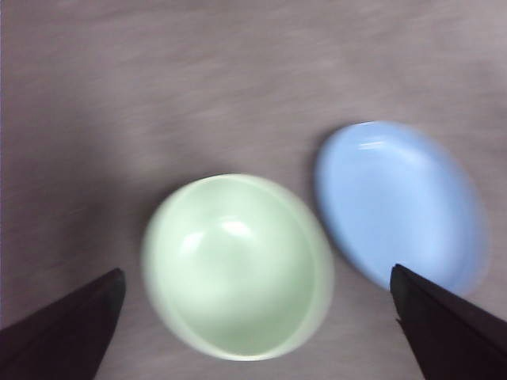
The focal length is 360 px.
If a crop mistakenly cut the part of the blue plate at (398, 202) out of the photo, which half was removed, right or left? -> Right
Someone sees this photo reflected in a mirror. Which half, left or right, should they look at to find the part of the blue plate at (398, 202)? -> Left
